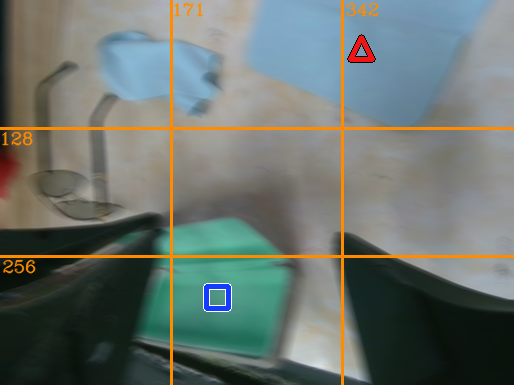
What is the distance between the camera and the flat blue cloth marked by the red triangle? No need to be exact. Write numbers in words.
Seven inches.

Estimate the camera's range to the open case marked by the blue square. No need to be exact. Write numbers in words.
Ten inches.

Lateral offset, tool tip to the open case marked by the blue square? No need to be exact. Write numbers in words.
Left: one inch.

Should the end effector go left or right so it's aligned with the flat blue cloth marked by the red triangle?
Right.

